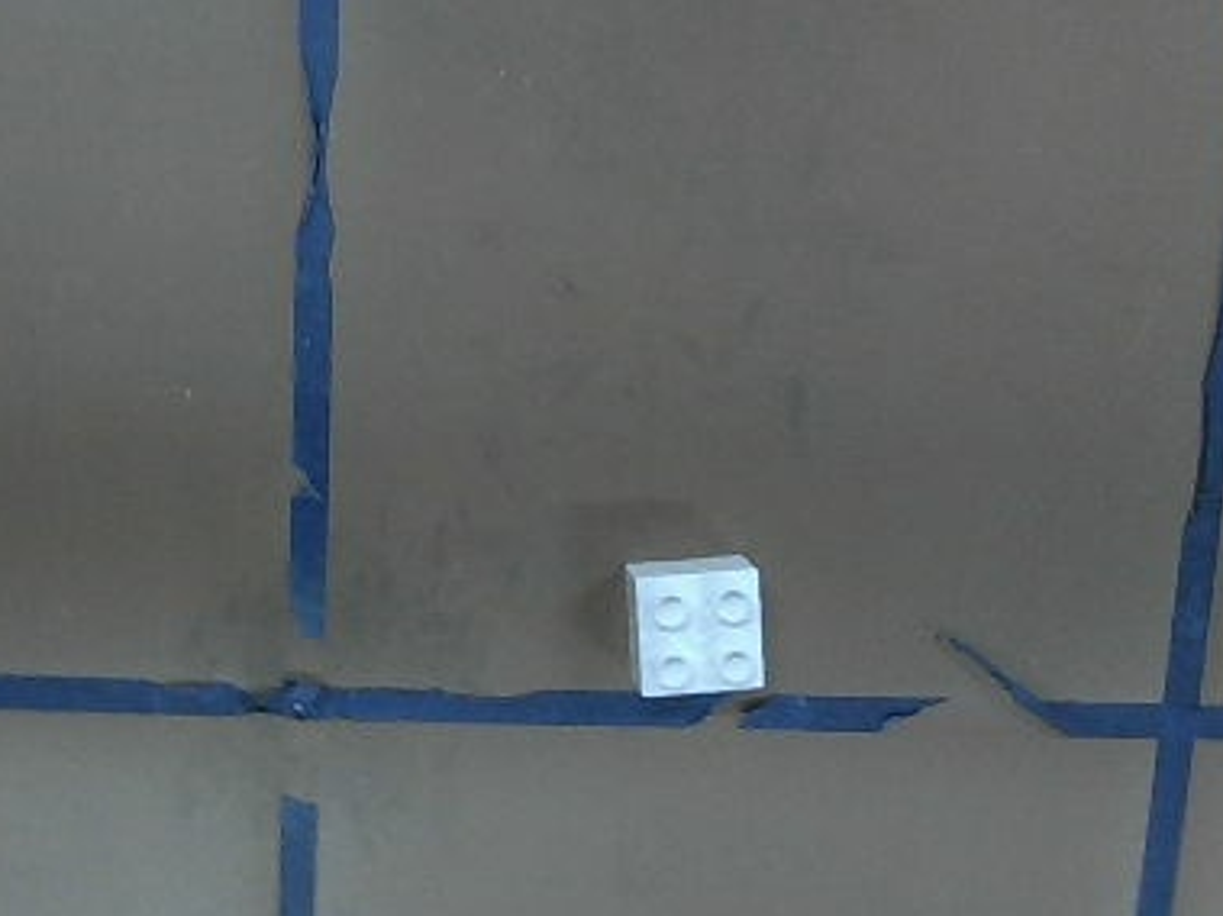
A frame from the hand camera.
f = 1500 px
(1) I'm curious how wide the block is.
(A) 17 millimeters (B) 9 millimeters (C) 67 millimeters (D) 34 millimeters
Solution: (D) 34 millimeters
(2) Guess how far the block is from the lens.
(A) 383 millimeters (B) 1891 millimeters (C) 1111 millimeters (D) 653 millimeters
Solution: (A) 383 millimeters
